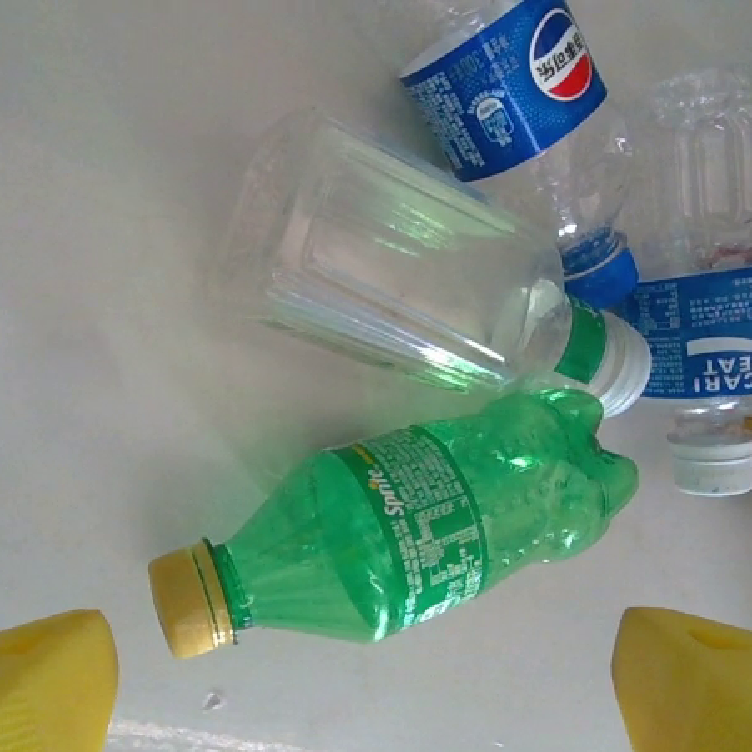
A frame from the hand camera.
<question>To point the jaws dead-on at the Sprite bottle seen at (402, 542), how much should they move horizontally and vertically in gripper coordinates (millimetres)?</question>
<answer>Move the gripper 12mm to the right and 42mm down.</answer>
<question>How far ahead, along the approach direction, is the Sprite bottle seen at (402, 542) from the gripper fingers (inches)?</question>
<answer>The Sprite bottle seen at (402, 542): 3.0in.</answer>
